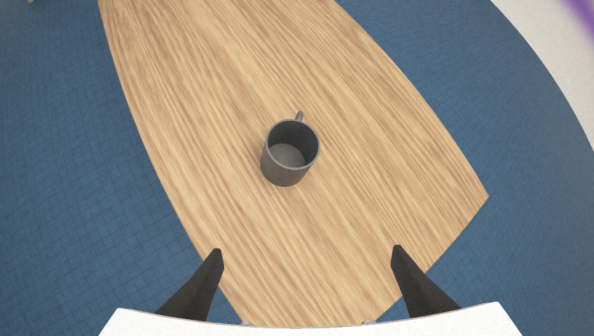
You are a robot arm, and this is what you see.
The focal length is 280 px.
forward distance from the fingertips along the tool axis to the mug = 363 millimetres
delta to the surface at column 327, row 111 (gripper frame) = 45 millimetres to the right, 23 millimetres up, 439 millimetres forward
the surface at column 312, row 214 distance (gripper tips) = 334 millimetres
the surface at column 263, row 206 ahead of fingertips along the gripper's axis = 297 millimetres
